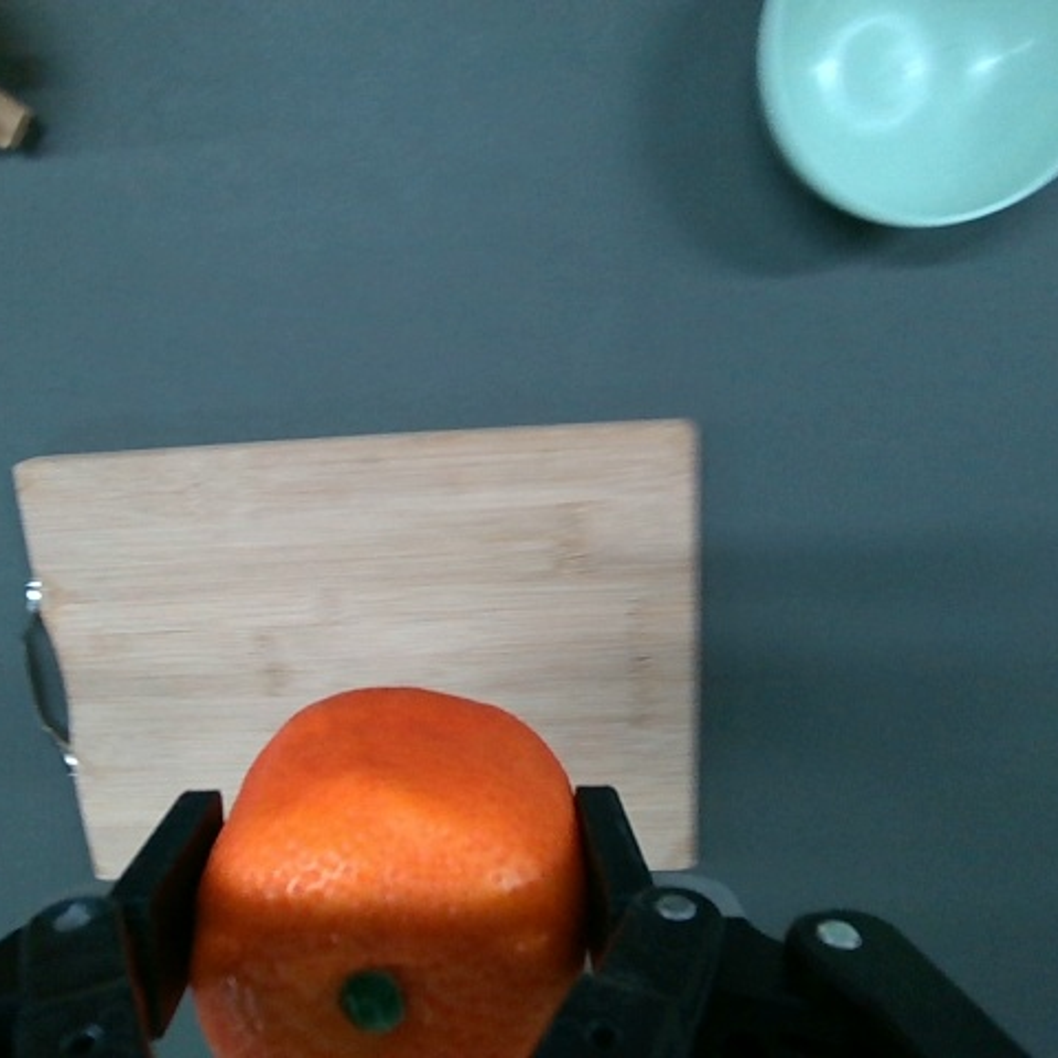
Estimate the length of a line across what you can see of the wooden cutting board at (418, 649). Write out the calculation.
True size ≈ 32.6 cm
Edge pixels: (59, 656), (696, 644)
Apparent size = √((696 − 59)² + (656 − 644)²) = 637 px
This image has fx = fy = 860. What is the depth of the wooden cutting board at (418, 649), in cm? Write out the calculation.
Depth = focal length × true size / apparent size = 860 × 32.6 / 637 = 44.0 cm
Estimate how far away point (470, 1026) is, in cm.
12.6
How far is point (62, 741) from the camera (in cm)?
46.7
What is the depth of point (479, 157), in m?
0.384
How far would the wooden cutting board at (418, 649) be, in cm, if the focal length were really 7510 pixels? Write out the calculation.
Depth = focal length × true size / apparent size = 7510 × 32.6 / 637 = 384.3 cm
